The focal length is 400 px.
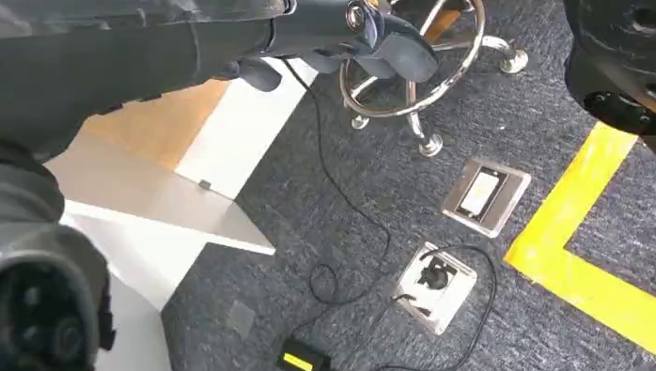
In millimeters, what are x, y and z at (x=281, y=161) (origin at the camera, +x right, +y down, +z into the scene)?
(-126, -66, 1090)

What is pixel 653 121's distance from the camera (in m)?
0.252

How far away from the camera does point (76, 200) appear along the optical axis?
0.559 metres

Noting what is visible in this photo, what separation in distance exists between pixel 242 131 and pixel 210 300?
1.492 feet

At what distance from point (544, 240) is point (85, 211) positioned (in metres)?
0.666

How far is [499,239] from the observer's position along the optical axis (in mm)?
632

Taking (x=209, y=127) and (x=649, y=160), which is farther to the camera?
(x=209, y=127)

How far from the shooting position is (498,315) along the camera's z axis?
23.21 inches

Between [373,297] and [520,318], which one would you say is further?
[373,297]

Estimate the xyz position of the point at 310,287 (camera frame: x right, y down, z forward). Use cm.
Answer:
(-3.7, 21.5, 84.3)

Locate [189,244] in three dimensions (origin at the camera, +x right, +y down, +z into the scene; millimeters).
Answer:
(-389, 167, 1127)

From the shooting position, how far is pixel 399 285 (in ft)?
2.339

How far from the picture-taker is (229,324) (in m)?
0.954

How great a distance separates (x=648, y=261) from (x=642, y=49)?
516 mm

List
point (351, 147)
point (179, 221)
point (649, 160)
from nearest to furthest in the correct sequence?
1. point (649, 160)
2. point (179, 221)
3. point (351, 147)

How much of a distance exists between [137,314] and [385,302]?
0.687m

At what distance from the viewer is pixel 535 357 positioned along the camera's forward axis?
538 mm

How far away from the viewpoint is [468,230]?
2.203 ft

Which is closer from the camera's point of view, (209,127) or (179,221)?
(179,221)

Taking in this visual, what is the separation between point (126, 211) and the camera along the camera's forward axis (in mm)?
625

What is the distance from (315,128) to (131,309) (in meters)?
0.660

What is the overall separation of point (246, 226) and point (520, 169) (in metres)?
0.625

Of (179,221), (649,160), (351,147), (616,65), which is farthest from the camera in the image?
(351,147)
